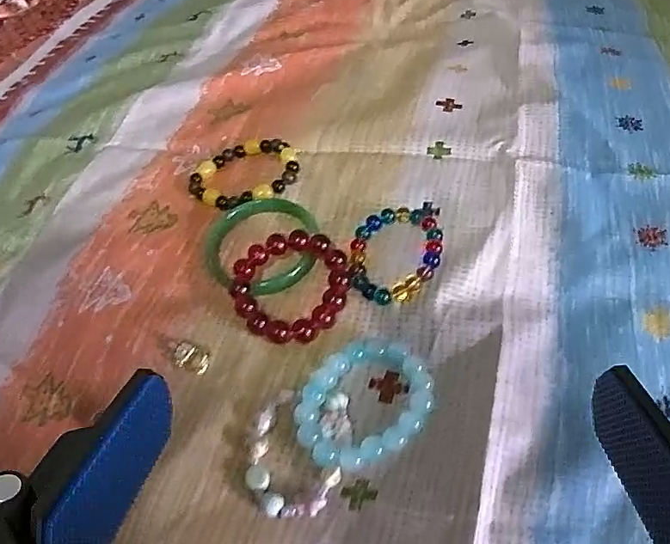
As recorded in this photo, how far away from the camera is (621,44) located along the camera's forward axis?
0.423 m

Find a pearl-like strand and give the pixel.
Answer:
[290, 467]

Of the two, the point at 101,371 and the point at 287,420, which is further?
the point at 101,371

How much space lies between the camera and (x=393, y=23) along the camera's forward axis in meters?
0.502

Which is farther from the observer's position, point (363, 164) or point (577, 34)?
point (577, 34)

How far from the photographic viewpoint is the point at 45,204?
0.404 meters

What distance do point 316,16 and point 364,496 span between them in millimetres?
499

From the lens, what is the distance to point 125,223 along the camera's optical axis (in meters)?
0.369

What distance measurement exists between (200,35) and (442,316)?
46.8 cm

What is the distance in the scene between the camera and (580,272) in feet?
0.900

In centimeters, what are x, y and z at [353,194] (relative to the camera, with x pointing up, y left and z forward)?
(5.1, -1.2, 34.6)

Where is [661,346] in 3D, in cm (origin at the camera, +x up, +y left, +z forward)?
(-4.2, -16.9, 23.6)

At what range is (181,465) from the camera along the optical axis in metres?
0.242

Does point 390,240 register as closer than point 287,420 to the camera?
No

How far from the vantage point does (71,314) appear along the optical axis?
1.046ft

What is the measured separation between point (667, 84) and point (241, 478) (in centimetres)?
44.4

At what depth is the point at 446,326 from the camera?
0.270 meters

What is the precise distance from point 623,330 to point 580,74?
0.831 ft
